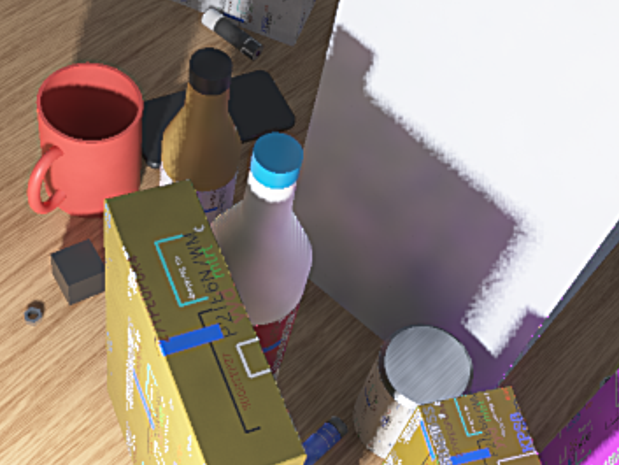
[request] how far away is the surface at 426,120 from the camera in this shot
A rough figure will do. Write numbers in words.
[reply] twenty-eight inches
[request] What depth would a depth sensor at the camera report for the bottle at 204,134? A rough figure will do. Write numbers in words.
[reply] thirty-one inches
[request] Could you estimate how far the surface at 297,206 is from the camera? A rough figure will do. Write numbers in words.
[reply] thirty-five inches
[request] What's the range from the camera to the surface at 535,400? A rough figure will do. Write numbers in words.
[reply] thirty-six inches
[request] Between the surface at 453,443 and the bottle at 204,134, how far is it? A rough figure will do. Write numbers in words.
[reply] twelve inches
